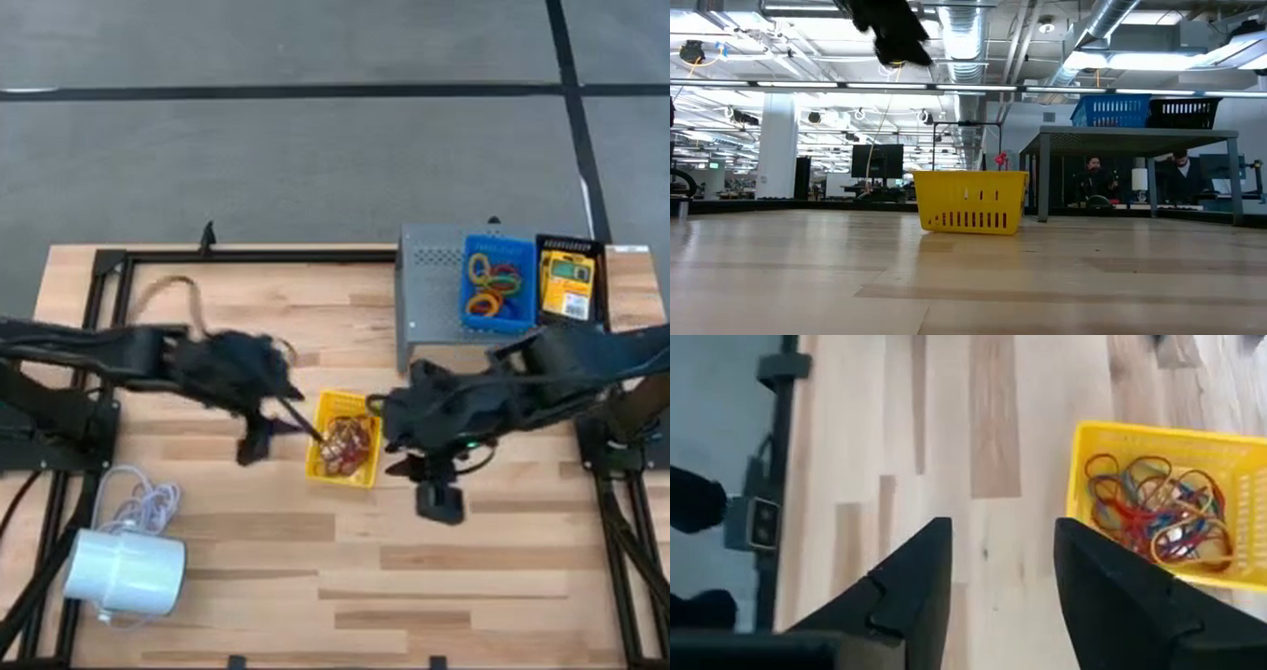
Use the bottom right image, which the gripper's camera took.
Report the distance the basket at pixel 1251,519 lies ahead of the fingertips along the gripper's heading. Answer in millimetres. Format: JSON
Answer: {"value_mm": 235}
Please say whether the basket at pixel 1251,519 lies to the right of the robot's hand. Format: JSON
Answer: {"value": true}
